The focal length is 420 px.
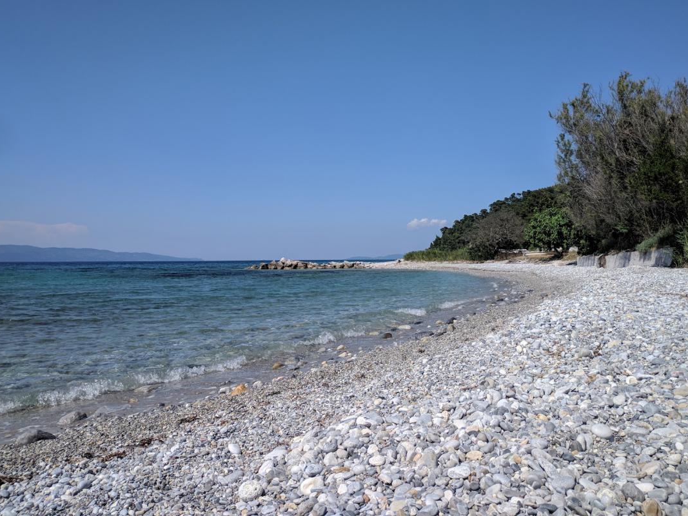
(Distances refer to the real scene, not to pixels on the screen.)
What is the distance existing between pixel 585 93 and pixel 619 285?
14719mm

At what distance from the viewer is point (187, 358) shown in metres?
8.76

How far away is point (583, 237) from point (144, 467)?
33499 mm

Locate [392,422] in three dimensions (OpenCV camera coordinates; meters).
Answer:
(0.46, 1.53, 3.90)

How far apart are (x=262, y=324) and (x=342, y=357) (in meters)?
4.70

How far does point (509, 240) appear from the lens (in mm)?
51240

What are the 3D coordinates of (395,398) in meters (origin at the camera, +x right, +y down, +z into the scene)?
(0.58, 1.56, 4.64)

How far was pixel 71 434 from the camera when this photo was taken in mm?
5226

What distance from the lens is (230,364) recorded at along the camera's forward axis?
833 cm

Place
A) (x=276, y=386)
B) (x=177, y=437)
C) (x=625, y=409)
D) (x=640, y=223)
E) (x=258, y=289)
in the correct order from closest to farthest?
1. (x=625, y=409)
2. (x=177, y=437)
3. (x=276, y=386)
4. (x=640, y=223)
5. (x=258, y=289)

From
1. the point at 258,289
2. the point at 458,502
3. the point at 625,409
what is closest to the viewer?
the point at 458,502

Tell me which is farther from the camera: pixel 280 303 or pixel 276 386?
pixel 280 303

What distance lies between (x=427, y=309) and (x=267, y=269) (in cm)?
5386

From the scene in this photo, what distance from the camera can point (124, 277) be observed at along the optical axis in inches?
1674

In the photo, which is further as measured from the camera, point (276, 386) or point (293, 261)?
point (293, 261)

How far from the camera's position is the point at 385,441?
354 centimetres

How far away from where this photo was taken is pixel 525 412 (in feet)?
11.9

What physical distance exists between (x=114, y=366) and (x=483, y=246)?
2010 inches

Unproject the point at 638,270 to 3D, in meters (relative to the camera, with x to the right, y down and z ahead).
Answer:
(12.02, 0.52, 16.41)

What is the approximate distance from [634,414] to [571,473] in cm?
109

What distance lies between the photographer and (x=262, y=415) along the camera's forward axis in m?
5.10

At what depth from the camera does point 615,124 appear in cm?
1941

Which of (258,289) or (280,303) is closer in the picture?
(280,303)
